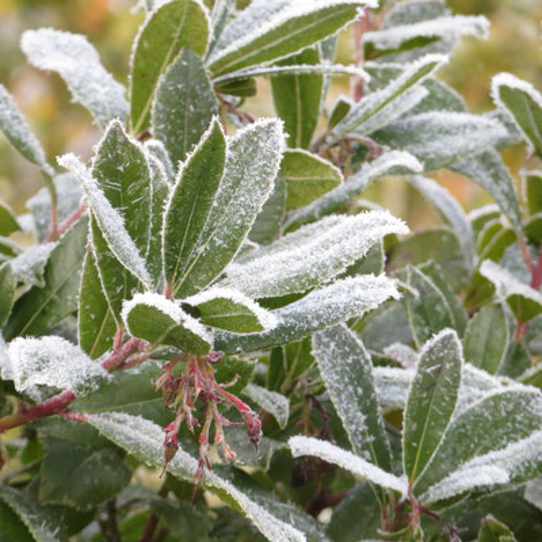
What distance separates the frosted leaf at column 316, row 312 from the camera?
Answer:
14.8 inches
